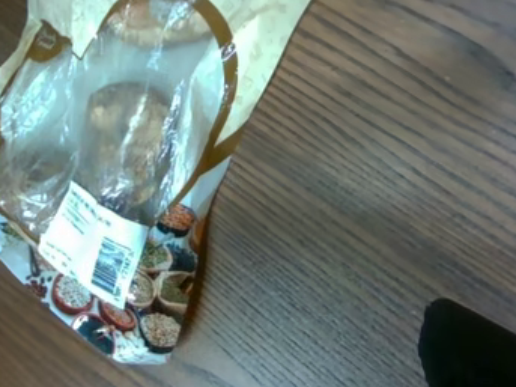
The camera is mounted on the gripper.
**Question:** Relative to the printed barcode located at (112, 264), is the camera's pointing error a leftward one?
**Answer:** no

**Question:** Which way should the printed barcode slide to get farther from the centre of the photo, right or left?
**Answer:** left

